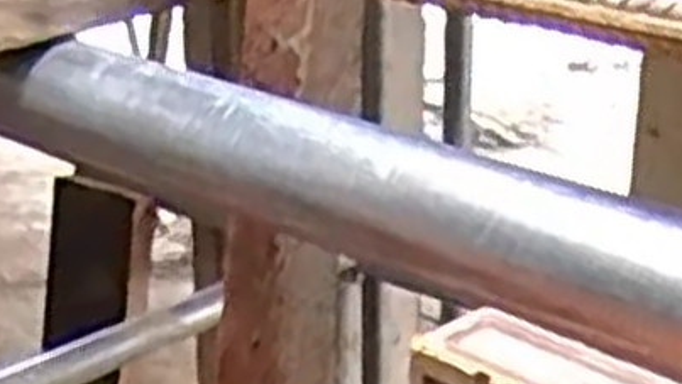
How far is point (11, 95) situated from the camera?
530 mm

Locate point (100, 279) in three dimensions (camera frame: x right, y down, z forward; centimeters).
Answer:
(-37.9, 13.9, 207.7)

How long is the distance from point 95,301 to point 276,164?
170.1cm

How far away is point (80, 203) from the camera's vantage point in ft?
6.865

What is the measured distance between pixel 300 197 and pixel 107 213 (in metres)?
1.659

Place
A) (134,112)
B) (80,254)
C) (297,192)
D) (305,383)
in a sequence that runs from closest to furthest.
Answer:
(297,192), (134,112), (305,383), (80,254)

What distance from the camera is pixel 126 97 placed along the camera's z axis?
0.488m

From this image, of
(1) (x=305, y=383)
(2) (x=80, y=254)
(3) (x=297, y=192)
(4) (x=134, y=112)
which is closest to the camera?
(3) (x=297, y=192)

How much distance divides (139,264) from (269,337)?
1494 millimetres

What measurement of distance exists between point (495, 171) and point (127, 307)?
5.617 feet

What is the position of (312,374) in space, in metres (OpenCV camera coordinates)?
(-0.014, 0.089, 0.632)

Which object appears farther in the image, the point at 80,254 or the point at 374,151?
the point at 80,254

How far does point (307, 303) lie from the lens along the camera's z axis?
62.6 cm

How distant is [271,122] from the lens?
1.459 ft

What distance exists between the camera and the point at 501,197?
389 mm

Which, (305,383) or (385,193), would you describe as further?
(305,383)

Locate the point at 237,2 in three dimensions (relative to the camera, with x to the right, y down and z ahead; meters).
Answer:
(-0.047, -0.086, 0.593)

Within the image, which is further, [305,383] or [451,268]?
[305,383]

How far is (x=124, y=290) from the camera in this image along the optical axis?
2066mm

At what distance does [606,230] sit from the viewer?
36.6 centimetres

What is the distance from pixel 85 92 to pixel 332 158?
0.409ft

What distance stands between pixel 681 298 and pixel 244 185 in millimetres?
167

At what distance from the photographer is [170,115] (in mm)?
471
